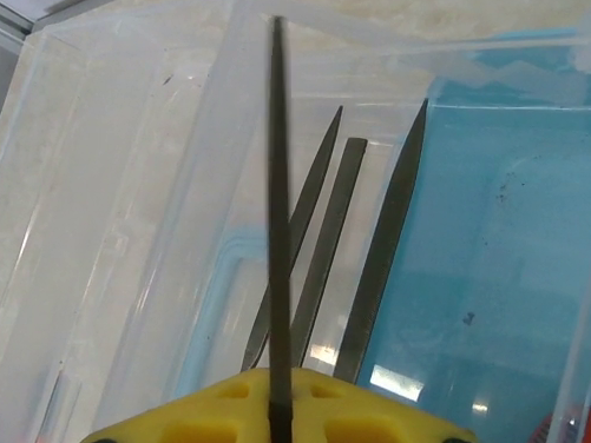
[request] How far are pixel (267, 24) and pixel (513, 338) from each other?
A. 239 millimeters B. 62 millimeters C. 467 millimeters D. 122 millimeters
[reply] A.
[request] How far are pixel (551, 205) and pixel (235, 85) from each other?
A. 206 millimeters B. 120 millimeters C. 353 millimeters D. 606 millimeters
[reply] A.
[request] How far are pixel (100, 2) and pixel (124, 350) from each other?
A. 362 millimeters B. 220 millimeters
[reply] A.
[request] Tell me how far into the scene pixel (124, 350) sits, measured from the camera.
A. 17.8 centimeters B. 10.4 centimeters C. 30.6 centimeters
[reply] C.
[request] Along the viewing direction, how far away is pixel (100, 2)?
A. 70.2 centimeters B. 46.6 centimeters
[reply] B.
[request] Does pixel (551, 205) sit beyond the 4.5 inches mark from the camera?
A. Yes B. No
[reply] A.
